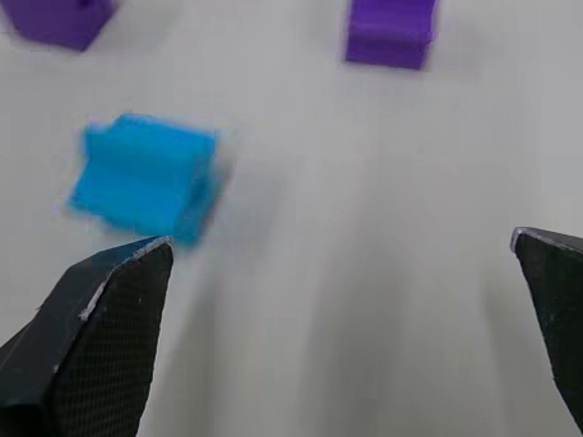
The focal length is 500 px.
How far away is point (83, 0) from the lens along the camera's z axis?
0.19 m

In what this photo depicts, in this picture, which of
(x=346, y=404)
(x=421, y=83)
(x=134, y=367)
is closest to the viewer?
(x=134, y=367)

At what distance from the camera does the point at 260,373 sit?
12.5cm

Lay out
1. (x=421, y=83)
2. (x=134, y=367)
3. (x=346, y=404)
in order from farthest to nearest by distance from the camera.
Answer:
(x=421, y=83) > (x=346, y=404) > (x=134, y=367)

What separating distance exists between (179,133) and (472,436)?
0.10m

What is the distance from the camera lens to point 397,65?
0.18m

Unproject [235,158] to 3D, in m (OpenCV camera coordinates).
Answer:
(-0.018, -0.019, 0.158)

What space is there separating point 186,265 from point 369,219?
5.4 cm

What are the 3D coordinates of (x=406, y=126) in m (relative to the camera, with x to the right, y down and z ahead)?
(0.039, -0.031, 0.169)

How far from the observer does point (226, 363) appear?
0.415 feet

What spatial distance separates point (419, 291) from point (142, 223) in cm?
7.5

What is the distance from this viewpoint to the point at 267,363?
0.13 metres

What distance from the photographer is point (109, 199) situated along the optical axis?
0.415 feet

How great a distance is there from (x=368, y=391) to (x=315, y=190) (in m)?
0.06

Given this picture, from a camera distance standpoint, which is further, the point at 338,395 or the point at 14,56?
the point at 14,56

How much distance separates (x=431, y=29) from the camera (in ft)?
0.55

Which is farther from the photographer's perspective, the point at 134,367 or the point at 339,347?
the point at 339,347

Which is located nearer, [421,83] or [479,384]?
[479,384]

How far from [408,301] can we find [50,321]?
9.5 centimetres

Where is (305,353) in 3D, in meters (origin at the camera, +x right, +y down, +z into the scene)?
(0.004, 0.034, 0.128)

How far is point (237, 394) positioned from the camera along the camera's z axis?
12.3cm

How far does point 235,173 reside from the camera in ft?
0.51

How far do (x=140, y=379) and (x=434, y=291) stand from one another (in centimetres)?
8.3
